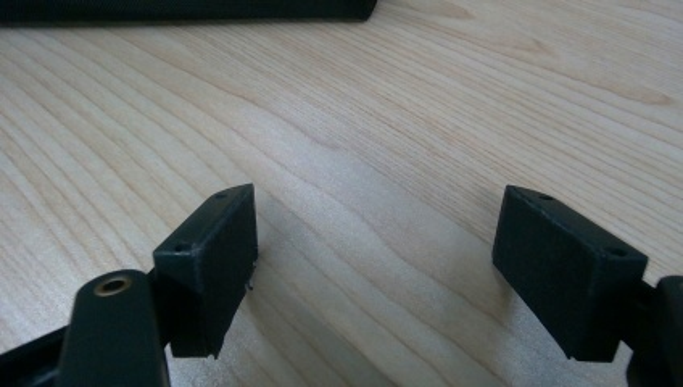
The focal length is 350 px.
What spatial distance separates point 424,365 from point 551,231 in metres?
0.046

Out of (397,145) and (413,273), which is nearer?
(413,273)

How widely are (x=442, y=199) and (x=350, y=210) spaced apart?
0.030 meters

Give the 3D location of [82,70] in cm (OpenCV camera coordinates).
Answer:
(-10.6, -5.0, 14.2)

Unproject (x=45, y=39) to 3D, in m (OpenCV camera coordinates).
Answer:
(-0.128, -0.067, 0.151)

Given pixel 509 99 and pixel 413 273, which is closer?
pixel 413 273

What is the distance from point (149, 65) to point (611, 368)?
7.13 inches

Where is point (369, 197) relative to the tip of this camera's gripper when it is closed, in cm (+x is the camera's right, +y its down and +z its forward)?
(0.0, -0.5, 0.1)

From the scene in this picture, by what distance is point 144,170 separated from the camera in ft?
0.389

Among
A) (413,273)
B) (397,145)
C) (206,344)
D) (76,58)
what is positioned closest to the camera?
(206,344)

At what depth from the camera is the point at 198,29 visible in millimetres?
153

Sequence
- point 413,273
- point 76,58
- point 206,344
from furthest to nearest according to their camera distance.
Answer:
point 76,58, point 413,273, point 206,344

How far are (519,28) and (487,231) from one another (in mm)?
101

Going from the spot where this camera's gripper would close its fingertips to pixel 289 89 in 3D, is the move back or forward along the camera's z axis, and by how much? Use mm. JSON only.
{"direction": "forward", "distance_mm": 24}

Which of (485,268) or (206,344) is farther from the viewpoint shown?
(485,268)

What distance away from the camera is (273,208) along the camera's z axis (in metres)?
0.112

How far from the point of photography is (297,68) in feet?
0.464

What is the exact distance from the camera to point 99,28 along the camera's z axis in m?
0.155

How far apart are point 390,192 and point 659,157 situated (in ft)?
0.310

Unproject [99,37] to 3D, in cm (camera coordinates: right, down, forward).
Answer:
(-10.6, -6.8, 15.2)

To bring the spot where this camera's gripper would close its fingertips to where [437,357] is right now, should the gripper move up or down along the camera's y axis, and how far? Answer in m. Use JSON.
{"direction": "down", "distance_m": 0.036}

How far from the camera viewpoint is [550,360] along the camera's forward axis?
0.090 meters

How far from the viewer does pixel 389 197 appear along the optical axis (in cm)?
11.3

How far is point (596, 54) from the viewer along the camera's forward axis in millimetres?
144

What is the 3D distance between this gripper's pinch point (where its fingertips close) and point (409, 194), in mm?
15

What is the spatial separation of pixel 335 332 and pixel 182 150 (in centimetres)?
8.1

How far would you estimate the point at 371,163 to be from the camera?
11.9 cm
